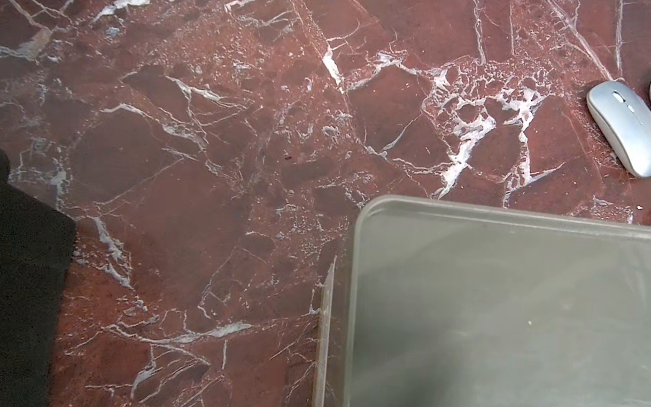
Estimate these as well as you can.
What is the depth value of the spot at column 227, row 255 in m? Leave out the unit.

0.330

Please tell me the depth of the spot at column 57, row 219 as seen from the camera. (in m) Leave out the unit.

0.303

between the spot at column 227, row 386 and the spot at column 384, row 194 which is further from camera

spot at column 384, row 194

